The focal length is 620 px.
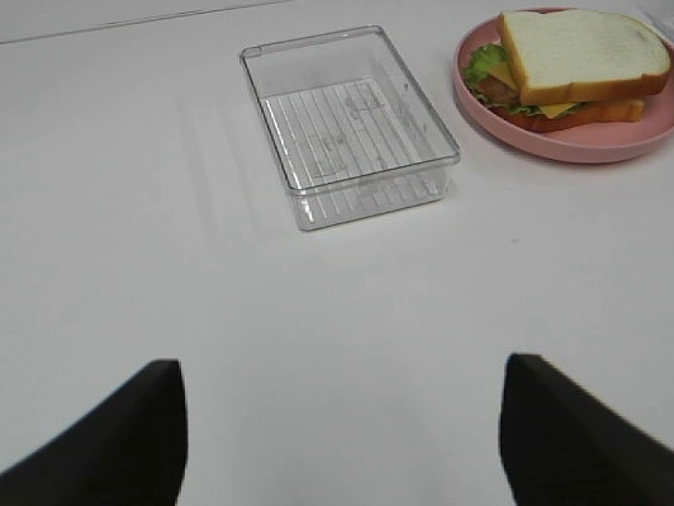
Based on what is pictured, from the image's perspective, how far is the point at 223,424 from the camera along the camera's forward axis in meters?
0.380

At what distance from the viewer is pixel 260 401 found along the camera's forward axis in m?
0.390

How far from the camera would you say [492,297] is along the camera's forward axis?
438mm

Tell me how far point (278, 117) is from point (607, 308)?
1.045ft

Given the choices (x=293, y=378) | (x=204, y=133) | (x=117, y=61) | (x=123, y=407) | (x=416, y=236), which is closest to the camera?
(x=123, y=407)

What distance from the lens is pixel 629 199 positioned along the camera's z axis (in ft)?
1.628

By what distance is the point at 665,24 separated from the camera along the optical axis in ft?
2.152

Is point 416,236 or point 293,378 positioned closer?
point 293,378

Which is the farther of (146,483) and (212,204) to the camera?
(212,204)

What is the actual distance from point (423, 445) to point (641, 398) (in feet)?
0.457

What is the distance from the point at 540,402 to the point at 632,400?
330 millimetres

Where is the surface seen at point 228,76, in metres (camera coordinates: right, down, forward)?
(-0.105, -0.171, 0.606)

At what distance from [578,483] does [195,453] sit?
31.4 cm

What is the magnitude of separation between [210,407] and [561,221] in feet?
0.964

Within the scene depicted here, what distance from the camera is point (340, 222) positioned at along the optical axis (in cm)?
48.2

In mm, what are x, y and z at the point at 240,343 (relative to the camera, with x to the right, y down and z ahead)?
(-64, 59, 416)

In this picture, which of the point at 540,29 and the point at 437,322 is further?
the point at 540,29

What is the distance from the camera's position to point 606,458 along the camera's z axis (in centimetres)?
8.2

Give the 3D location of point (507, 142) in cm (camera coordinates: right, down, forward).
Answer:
(14.4, -9.4, 52.8)

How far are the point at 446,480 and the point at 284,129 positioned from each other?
327 millimetres

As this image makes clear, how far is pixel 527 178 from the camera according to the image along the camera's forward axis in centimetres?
51.4

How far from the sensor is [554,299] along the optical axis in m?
0.436

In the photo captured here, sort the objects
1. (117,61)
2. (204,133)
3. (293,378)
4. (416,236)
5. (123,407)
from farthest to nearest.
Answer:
(117,61), (204,133), (416,236), (293,378), (123,407)
